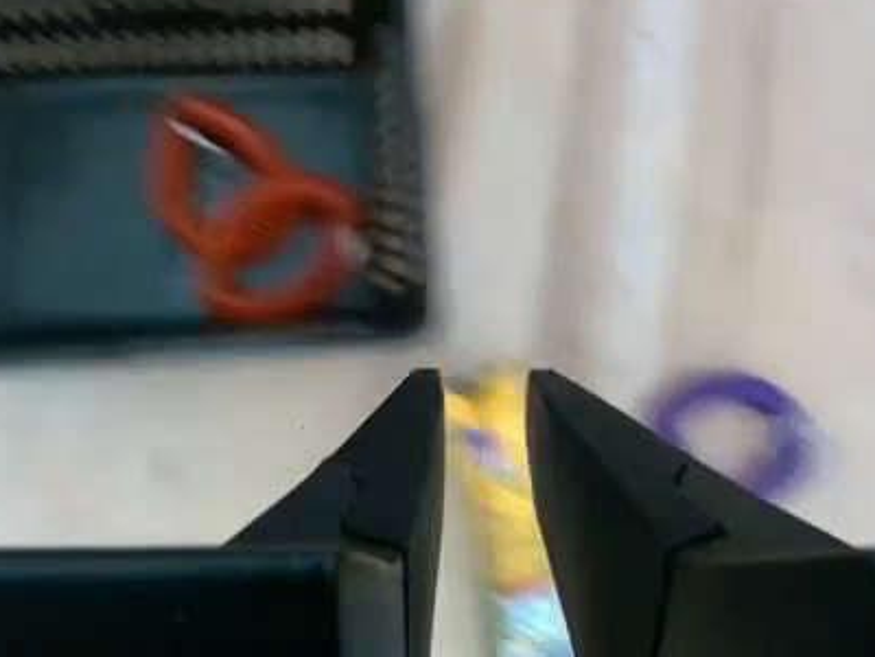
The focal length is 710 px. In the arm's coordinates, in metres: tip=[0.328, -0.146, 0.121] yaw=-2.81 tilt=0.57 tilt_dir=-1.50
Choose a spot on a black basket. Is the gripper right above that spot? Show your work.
Black basket: pixel (3, 252)
Where the gripper would land: (385, 402)
Error right in the image ≈ -0.123 m
Error up in the image ≈ 0.048 m
Image right, in the arm's axes = (cos(yaw), sin(yaw)) = (cos(-2.81), sin(-2.81)) = (-0.946, -0.326)
Image up, in the arm's axes = (-sin(yaw), cos(yaw)) = (0.326, -0.946)
Move = error right × image right + error up × image up = -0.123 × (-0.946, -0.326) + 0.048 × (0.326, -0.946) = (0.132, -0.005) m
Target = tip + move = (0.328, -0.146) + (0.132, -0.005) = (0.460, -0.151) m
Distance to move = √(0.132² + (-0.005)²) = 0.132 m
Lined up (within 0.02 m)? 0.132 ≥ 0.02, so no
